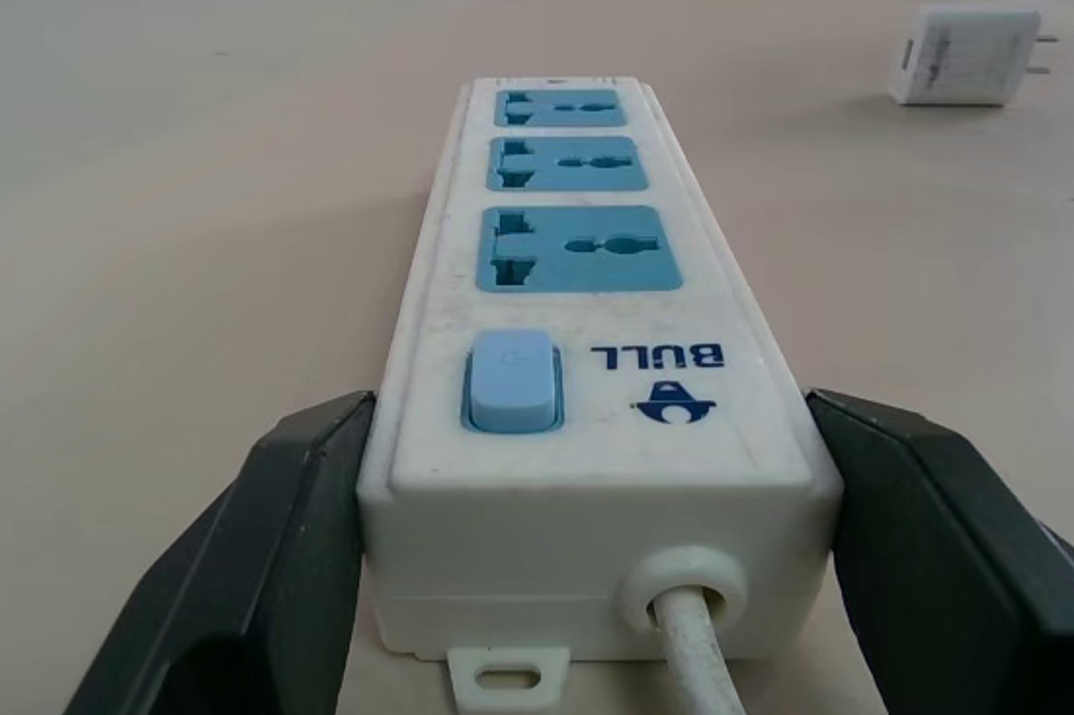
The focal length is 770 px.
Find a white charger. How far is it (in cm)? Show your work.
Position in the image: (963, 55)
Opposite edges: (901, 55), (1030, 55)
Span in the image = 1030 − 901 = 129 px
True span ≈ 5.0 cm
Distance = focal length × true span ÷ span in the image = 770 × 5.0 ÷ 129 = 29.8 cm
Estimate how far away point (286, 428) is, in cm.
8.9
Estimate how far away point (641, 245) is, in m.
0.14
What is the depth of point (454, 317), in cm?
11.7
